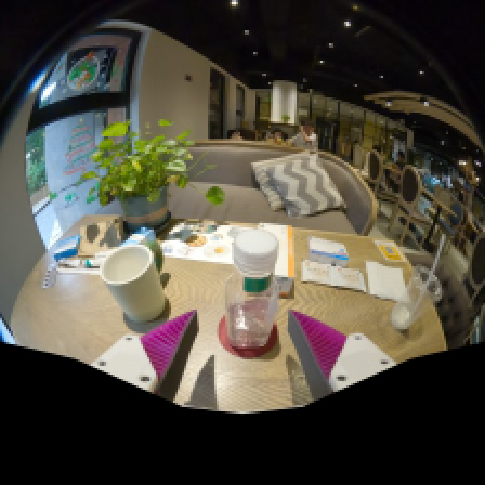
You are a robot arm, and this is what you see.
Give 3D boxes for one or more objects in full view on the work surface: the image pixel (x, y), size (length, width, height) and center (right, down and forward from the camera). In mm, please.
1. white ceramic cup: [130, 273]; [90, 84, 95]; [-164, 67, 253] mm

